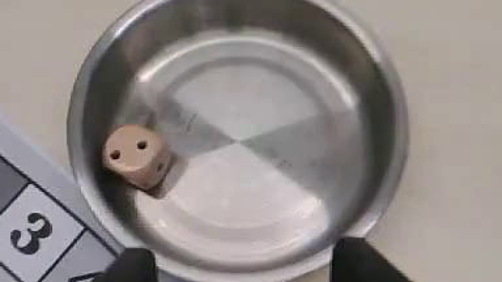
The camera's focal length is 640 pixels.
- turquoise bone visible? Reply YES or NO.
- NO
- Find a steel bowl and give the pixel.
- (375, 179)
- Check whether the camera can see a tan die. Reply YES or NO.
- YES
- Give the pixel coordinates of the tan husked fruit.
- I don't see a tan husked fruit.
